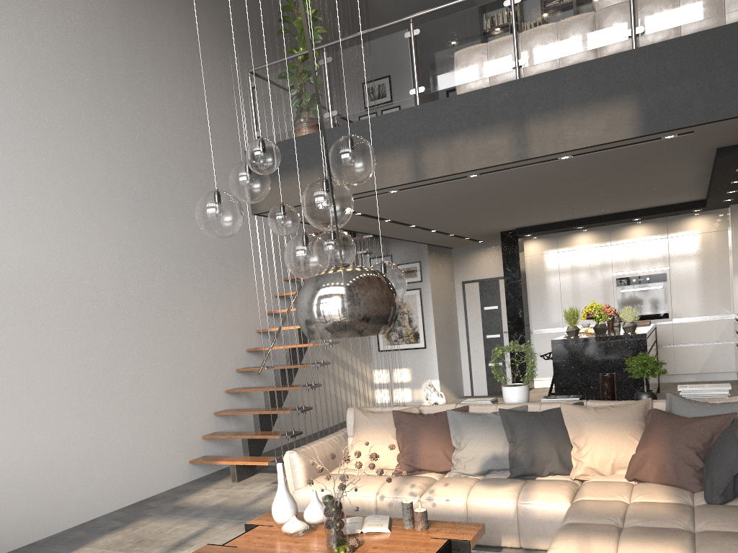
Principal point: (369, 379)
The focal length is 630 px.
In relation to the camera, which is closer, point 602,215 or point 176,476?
point 176,476

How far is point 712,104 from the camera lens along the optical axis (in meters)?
4.26

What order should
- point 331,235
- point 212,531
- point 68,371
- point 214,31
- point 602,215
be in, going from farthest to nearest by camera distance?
point 602,215
point 214,31
point 68,371
point 212,531
point 331,235

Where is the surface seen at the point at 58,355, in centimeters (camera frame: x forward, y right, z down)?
(544, -268, -21)

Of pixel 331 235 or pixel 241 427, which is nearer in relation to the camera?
pixel 331 235

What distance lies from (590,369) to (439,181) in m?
2.48

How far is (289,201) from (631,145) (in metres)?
2.92

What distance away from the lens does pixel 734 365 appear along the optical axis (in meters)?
8.53

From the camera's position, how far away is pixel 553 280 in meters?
9.44

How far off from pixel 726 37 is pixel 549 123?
1.21 meters

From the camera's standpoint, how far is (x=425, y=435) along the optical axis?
4651 millimetres

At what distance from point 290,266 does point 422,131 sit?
259 cm

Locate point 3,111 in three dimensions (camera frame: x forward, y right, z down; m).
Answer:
(5.11, -2.96, -2.16)

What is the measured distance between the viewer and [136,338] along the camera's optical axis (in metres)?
6.22

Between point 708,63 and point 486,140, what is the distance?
5.09 feet

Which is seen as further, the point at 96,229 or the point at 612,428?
the point at 96,229

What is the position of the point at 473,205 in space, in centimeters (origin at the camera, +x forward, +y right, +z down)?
(676, 112, -186)

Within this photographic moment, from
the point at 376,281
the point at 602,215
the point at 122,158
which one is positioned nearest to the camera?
the point at 376,281

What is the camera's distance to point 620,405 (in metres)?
4.29

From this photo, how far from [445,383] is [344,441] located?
5.51 meters

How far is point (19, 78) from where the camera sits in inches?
206

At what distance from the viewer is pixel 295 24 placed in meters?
5.71

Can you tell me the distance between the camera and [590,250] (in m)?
9.16
